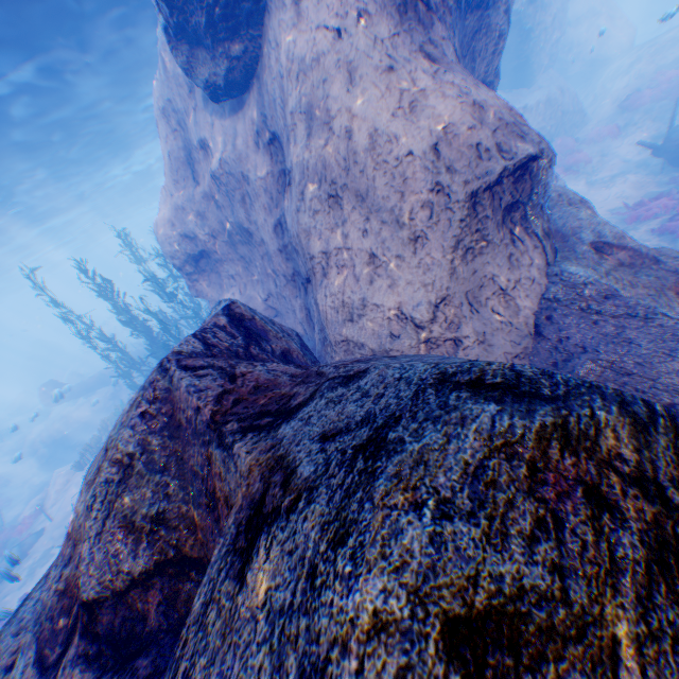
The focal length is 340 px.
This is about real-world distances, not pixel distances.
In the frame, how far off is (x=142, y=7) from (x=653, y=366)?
16467 mm

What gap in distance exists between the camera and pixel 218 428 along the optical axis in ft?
7.84

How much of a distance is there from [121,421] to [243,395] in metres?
1.10

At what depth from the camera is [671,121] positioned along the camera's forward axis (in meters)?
13.1

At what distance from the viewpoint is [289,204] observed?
21.4 feet

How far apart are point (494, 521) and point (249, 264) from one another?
9222 mm

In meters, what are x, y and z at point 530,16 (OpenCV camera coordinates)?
(9.13, -15.40, 16.19)

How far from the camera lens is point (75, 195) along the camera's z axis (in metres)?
24.8

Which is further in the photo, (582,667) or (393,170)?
(393,170)

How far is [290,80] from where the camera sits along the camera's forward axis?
17.4 feet

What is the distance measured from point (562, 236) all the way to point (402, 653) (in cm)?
629

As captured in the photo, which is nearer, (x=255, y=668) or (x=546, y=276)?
(x=255, y=668)

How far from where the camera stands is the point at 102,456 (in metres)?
2.81

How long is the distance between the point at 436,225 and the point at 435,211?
18 centimetres

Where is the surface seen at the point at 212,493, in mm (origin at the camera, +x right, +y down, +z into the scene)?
(-882, 1074, 2361)

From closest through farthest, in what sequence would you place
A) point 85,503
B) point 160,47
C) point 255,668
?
point 255,668
point 85,503
point 160,47

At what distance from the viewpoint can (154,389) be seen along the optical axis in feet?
9.23

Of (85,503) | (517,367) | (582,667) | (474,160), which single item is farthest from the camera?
(474,160)

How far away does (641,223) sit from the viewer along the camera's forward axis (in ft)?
38.7

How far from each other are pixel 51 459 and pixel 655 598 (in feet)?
109

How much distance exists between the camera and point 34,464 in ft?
79.7

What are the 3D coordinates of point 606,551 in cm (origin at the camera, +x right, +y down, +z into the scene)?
(86, 68, 109)

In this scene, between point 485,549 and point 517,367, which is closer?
point 485,549
